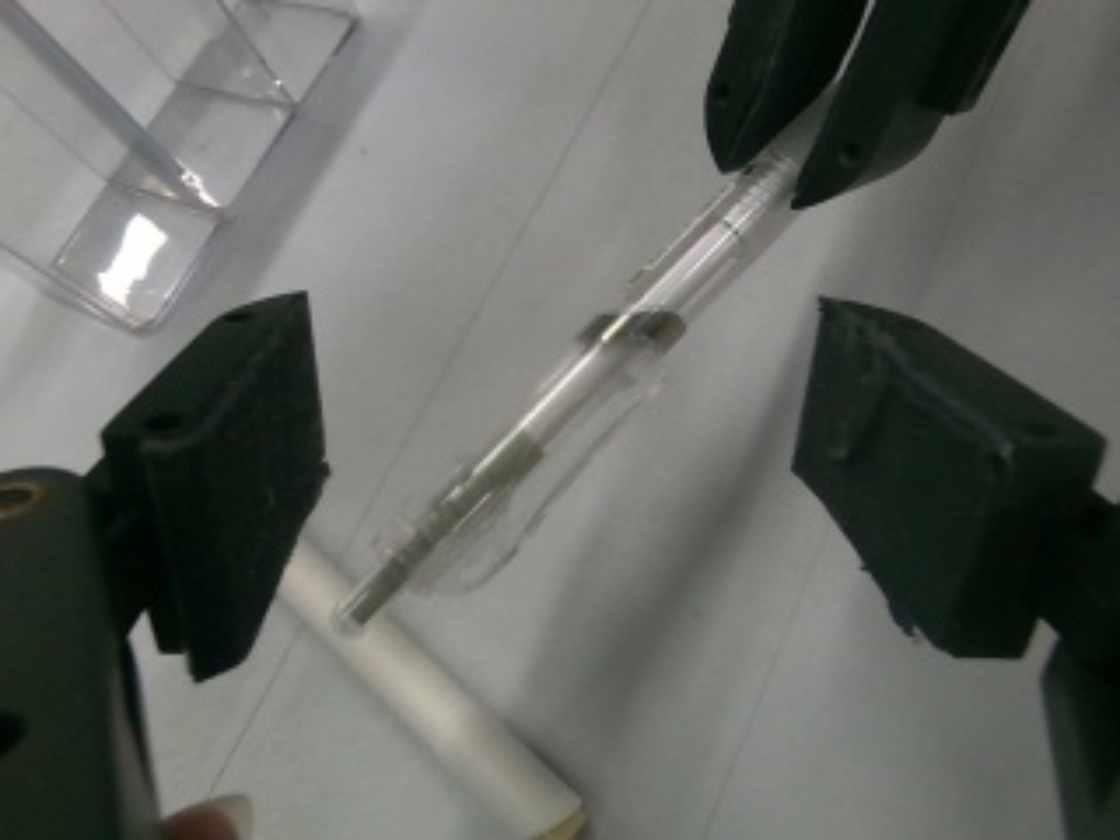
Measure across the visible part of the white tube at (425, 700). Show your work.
Real size: about 1.3 cm
Endpoints: (402, 724), (449, 677)
Size in pixels = sqrt((449 - 402)^2 + (724 - 677)^2) = 66 px
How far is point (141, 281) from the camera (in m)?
0.226
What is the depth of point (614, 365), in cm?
11.5
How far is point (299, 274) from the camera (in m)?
0.211
